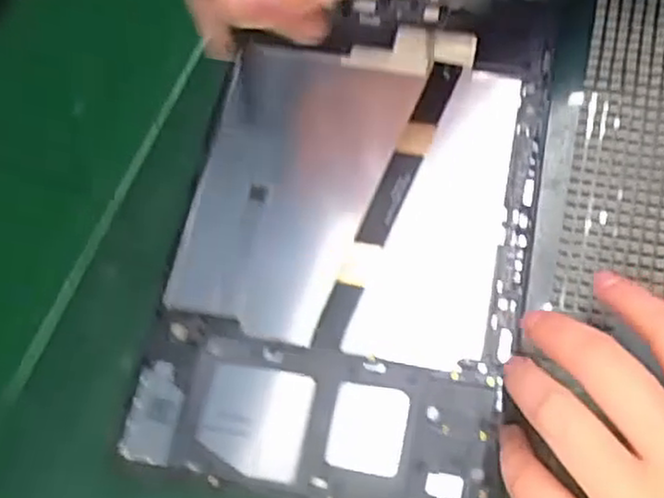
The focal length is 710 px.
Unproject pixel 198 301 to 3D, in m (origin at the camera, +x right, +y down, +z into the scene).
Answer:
(-0.055, 0.022, 0.305)

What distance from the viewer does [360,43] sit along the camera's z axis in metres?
0.333

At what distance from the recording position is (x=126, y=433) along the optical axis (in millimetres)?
292

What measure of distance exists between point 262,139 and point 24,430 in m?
0.157

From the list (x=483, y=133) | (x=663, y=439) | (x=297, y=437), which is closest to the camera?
(x=663, y=439)

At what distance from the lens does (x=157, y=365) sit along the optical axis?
0.980ft

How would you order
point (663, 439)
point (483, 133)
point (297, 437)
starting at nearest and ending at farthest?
point (663, 439), point (297, 437), point (483, 133)

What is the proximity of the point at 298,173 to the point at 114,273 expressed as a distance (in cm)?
9.4

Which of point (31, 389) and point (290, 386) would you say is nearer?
point (290, 386)

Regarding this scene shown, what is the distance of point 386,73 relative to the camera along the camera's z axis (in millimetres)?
331

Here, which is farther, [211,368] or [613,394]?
[211,368]

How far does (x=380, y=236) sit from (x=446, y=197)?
33mm

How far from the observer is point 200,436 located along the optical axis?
28.7cm

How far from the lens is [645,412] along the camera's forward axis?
0.209 m

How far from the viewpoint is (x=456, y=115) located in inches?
12.42

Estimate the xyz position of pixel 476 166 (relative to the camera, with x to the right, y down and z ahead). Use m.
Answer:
(0.063, -0.036, 0.306)

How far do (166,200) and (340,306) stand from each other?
9.8 centimetres

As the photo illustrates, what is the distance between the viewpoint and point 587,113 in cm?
31.8

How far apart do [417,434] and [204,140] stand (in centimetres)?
16.3

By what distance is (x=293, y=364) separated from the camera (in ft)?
0.949

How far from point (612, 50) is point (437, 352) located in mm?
167

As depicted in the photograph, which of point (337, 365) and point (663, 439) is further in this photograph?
point (337, 365)

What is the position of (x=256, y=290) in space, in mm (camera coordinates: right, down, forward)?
(-31, 17, 303)
